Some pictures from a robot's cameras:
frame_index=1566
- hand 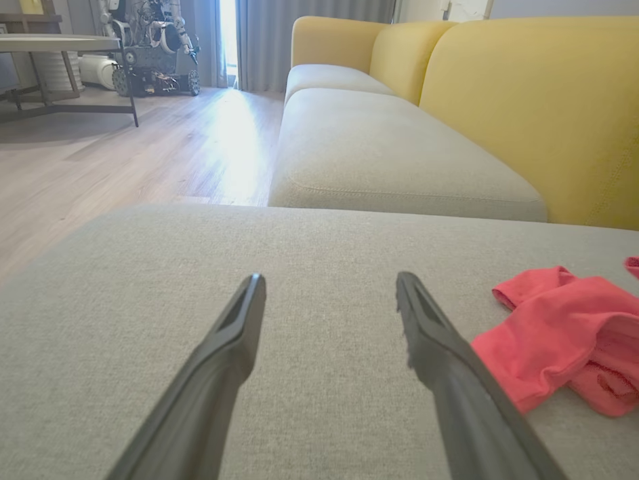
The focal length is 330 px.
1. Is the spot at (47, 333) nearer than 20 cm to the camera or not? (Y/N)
N
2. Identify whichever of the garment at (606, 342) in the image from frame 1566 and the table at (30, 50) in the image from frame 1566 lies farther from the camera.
That would be the table.
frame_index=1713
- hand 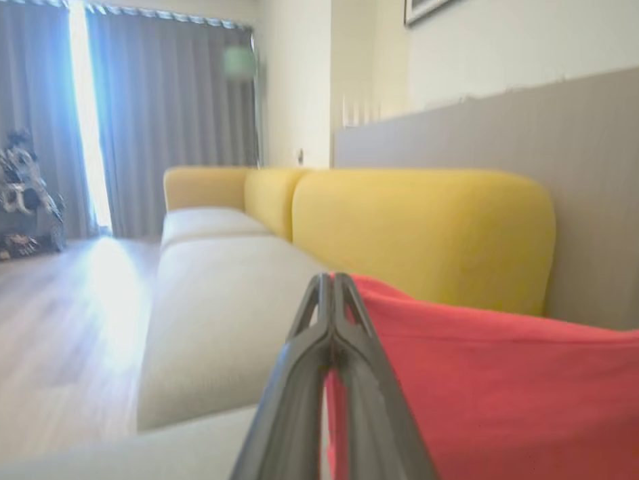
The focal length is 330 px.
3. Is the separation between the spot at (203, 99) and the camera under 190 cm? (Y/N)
N
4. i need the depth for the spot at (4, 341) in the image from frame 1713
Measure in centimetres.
Somewhere near 131.8 cm.
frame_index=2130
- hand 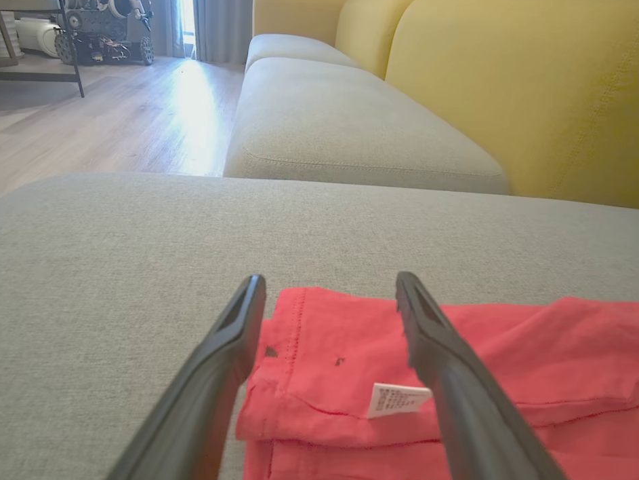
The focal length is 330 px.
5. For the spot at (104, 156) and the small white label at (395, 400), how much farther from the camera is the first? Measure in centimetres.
I'd say 112.6 cm.
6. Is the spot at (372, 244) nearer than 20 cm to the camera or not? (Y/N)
N
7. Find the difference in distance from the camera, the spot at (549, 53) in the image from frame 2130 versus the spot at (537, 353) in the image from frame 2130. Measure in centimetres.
Depth difference is 44.3 cm.
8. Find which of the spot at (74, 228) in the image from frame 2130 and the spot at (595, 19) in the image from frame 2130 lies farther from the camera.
Looks like the spot at (595, 19) in the image from frame 2130.
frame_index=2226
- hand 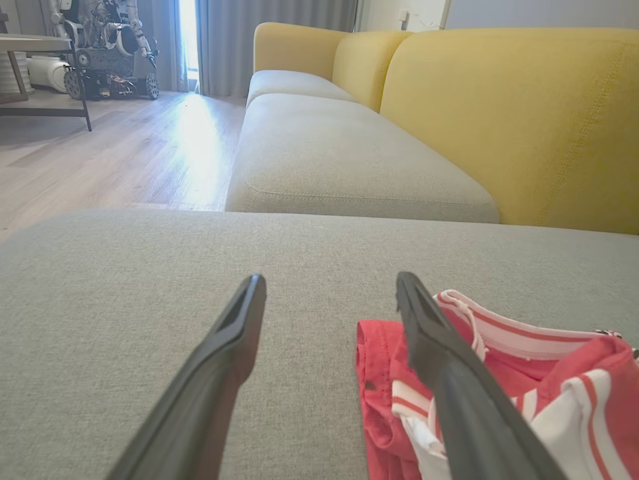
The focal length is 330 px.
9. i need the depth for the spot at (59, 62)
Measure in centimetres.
Maybe 270.6 cm.
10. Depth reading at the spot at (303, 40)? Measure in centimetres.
The depth is 257.1 cm.
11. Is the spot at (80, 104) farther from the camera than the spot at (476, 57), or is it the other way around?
The spot at (80, 104) is the farther one.
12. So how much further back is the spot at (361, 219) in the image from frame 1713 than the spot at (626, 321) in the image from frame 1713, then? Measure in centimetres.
Roughly 36.8 cm.
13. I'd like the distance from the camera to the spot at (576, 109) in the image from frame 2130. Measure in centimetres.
57.0 cm from the camera.
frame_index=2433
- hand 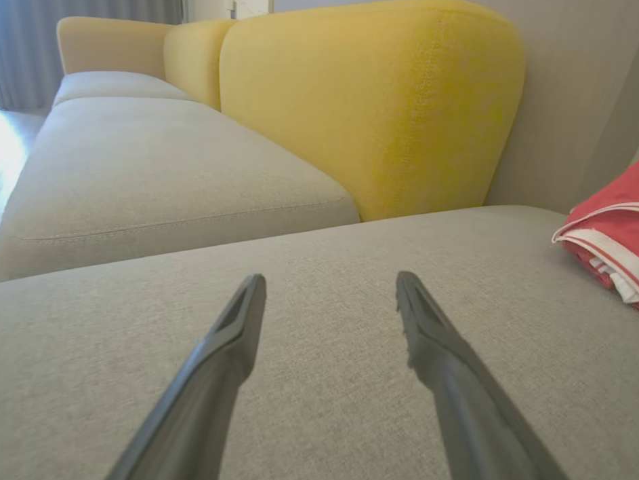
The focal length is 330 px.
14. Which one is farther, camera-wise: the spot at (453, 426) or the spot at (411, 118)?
The spot at (411, 118) is more distant.
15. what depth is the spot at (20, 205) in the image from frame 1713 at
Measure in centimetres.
264.9 cm.
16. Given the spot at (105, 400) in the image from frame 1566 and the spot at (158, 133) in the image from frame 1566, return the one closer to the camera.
That would be the spot at (105, 400) in the image from frame 1566.
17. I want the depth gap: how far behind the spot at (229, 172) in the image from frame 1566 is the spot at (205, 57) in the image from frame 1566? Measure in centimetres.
Estimated 178.0 cm.
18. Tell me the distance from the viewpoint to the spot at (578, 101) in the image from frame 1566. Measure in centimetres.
Depth: 64.4 cm.
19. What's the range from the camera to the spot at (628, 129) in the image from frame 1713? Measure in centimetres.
Roughly 63.3 cm from the viewpoint.
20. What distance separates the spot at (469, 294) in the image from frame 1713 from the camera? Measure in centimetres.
Looks like 68.3 cm.
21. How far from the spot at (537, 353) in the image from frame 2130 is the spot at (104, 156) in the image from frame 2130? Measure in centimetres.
That's roughly 148.9 cm.
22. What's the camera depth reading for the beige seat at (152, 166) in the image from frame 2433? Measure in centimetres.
Maybe 56.2 cm.
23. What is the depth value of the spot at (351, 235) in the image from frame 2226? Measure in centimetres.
It's roughly 39.5 cm from the lens.
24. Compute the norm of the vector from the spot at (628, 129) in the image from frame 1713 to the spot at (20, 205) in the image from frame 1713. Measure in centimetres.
Around 363.5 cm.
